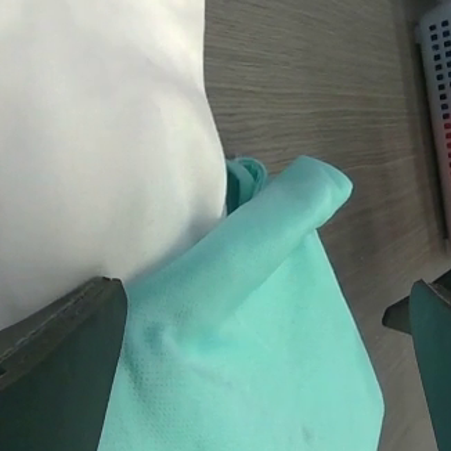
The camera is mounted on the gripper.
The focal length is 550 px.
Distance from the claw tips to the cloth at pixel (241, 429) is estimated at 75 millimeters.
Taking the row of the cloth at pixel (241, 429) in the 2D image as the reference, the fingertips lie above it.
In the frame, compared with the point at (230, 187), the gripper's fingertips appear lower.
